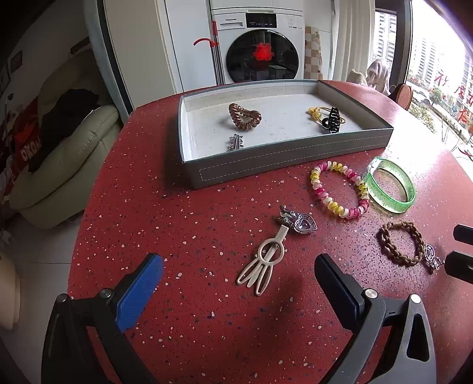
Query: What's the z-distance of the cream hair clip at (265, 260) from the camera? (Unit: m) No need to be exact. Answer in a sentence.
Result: Along the camera's viewing axis, the cream hair clip at (265, 260) is 0.13 m out.
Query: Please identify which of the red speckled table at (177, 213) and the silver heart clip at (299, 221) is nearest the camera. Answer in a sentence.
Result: Depth-wise, of the red speckled table at (177, 213) and the silver heart clip at (299, 221), the nearer is the silver heart clip.
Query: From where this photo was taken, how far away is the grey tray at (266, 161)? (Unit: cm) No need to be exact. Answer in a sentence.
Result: The distance between the lens and the grey tray at (266, 161) is 17 cm.
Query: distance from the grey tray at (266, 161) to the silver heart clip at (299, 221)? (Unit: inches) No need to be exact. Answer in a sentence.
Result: The distance from the grey tray at (266, 161) to the silver heart clip at (299, 221) is 3 in.
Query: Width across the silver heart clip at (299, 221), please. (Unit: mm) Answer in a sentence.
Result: A grasp on the silver heart clip at (299, 221) requires a jaw opening of about 17 mm.
